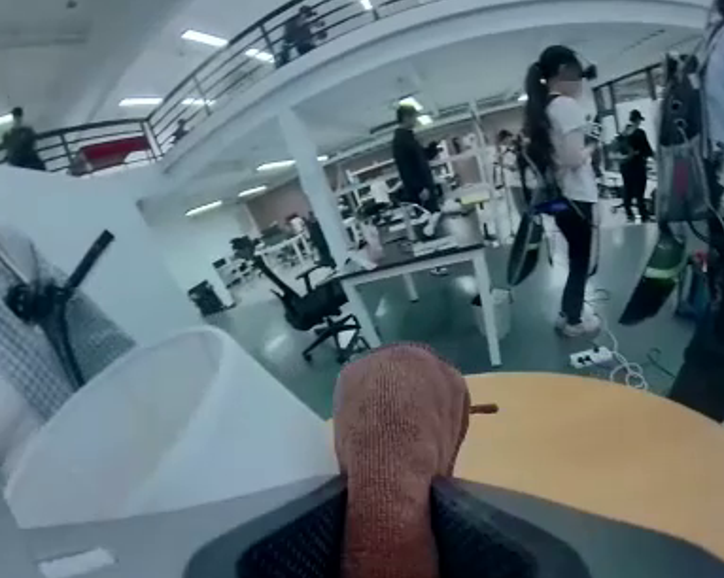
Q: How much is the distance from the cloth at [390, 526] to point [152, 420]?
[A] 159 mm
[B] 76 mm
[C] 333 mm
A: A
Q: How much is the distance from the shade at [155, 422] to point [615, 335]?
[A] 1970 mm
[B] 739 mm
[C] 453 mm
[D] 1207 mm
A: A
Q: How much is the distance from point [329, 376] to point [399, 493]?
[A] 1962 mm
[B] 1299 mm
[C] 2964 mm
A: A
Q: How much is the distance from point [634, 492] to point [560, 424]?
[A] 710 mm
[B] 153 mm
[C] 329 mm
[D] 71 mm
A: B
